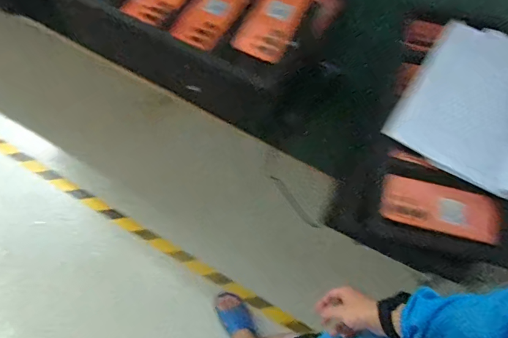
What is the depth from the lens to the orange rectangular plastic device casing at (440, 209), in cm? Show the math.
Opposite edges: (380, 195), (502, 223)
True size across the line of sight ≈ 19.8 cm
Size in the image = √((502 − 380)² + (223 − 195)²) = 125 px
Focal length ≈ 400 px
Depth = focal length × true size / size in the image = 400 × 19.8 / 125 = 63.4 cm
